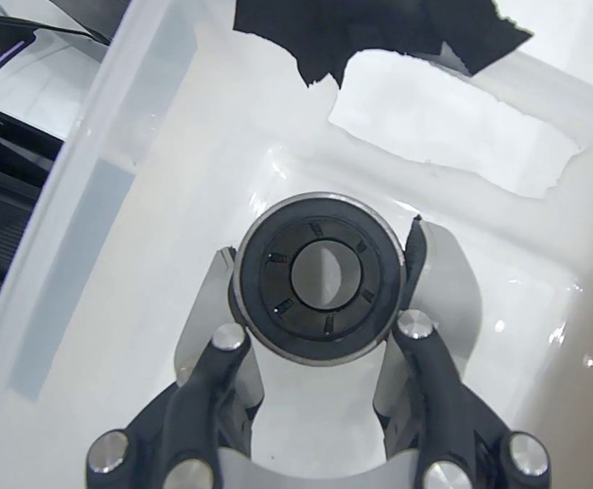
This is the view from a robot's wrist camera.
[INFO] the spot at x=157, y=284 z-depth: 17.7 cm.
[INFO] farther from lens, the spot at x=484, y=110 or the spot at x=235, y=132: The spot at x=235, y=132.
[INFO] depth at the spot at x=405, y=466: 5.8 cm.
[INFO] the spot at x=591, y=291 camera distance: 14.2 cm.
